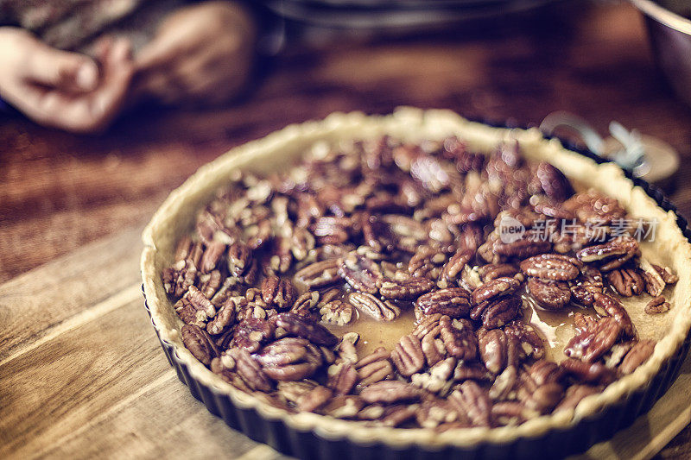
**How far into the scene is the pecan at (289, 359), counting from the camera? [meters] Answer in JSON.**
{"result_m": 0.396}

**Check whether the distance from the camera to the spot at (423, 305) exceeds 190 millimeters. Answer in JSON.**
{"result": true}

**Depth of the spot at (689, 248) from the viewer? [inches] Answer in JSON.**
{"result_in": 16.6}

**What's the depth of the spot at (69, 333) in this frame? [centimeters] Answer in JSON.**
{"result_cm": 45.2}

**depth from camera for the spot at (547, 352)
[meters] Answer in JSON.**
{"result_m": 0.413}

